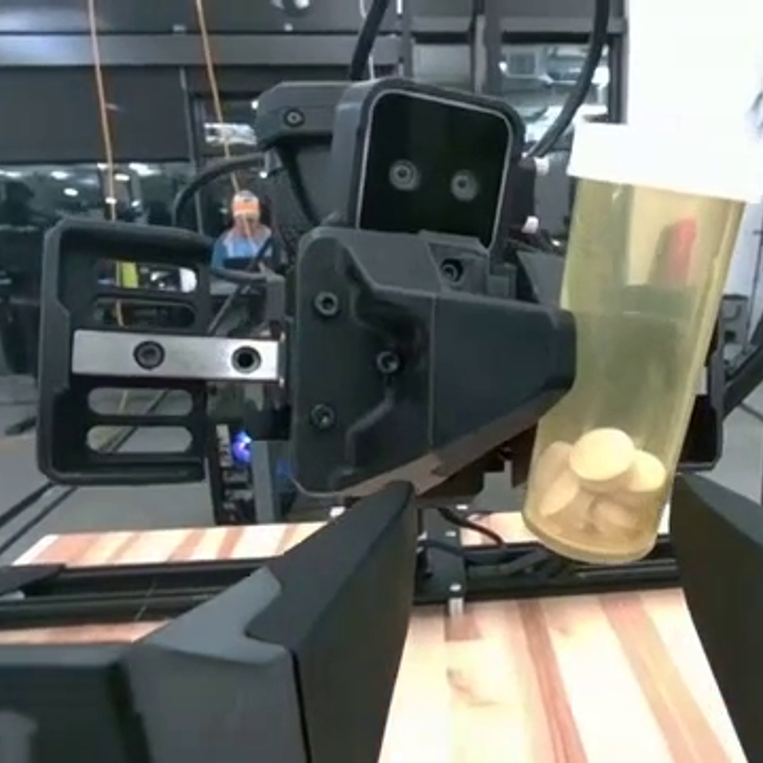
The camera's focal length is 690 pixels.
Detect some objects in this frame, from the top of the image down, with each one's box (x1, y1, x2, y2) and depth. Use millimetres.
- beige tablet: [568, 428, 636, 494]; 105 mm
- beige tablet: [615, 451, 670, 507]; 105 mm

